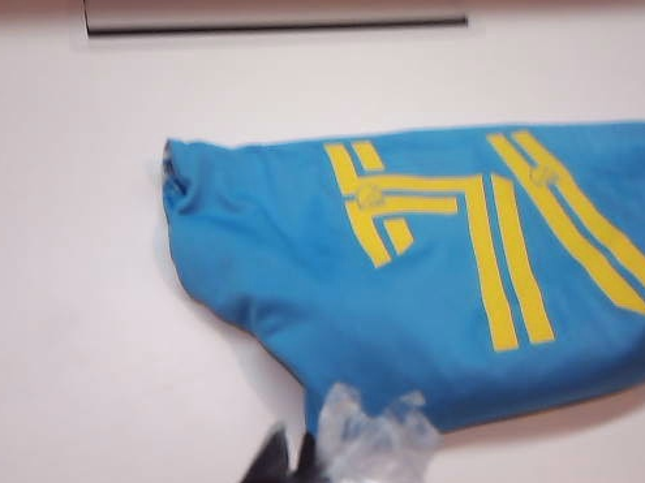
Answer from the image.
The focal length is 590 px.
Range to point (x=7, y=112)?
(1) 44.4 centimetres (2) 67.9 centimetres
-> 1
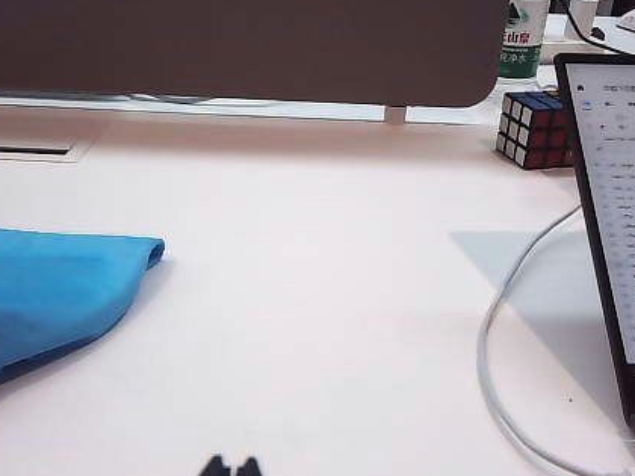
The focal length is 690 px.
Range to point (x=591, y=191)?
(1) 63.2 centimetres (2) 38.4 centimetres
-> 2
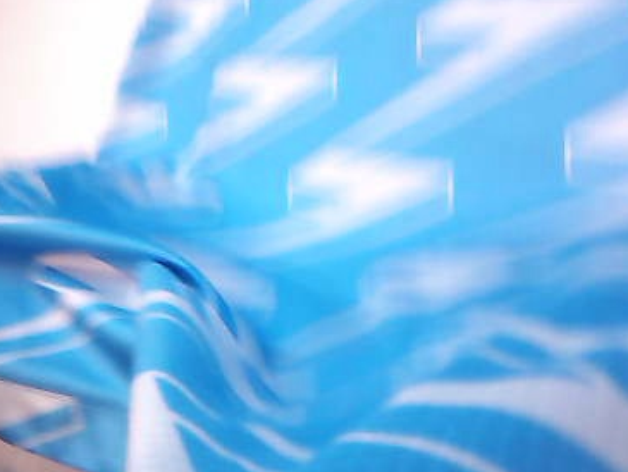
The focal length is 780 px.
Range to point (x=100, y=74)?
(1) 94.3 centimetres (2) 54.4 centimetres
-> 2
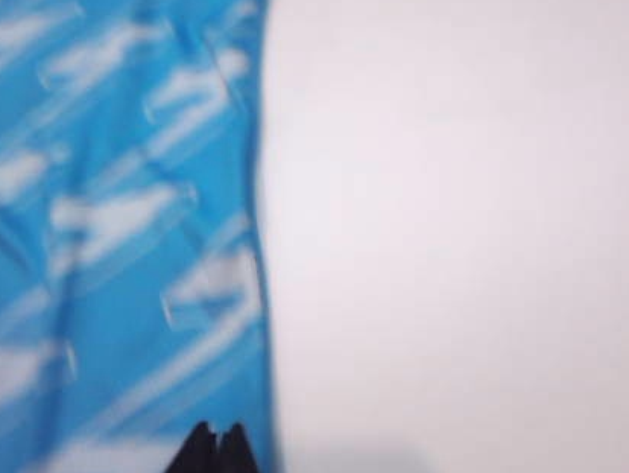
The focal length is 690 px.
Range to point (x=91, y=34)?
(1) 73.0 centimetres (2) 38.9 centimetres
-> 2
